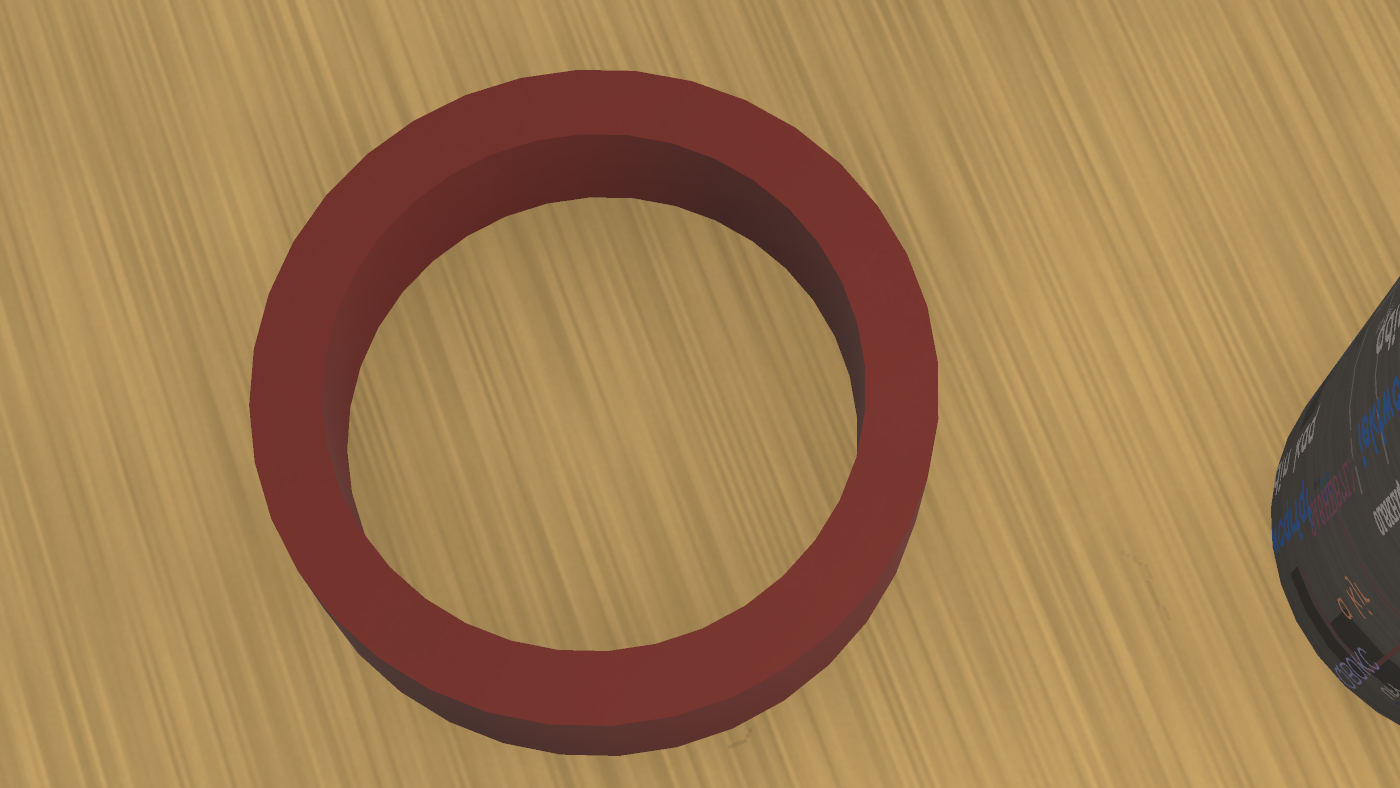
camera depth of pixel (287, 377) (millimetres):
351
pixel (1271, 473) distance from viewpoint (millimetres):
370
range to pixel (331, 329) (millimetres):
353
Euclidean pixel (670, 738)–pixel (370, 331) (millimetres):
77
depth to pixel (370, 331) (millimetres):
375
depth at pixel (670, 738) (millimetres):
351
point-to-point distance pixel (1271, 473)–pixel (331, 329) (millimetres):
139
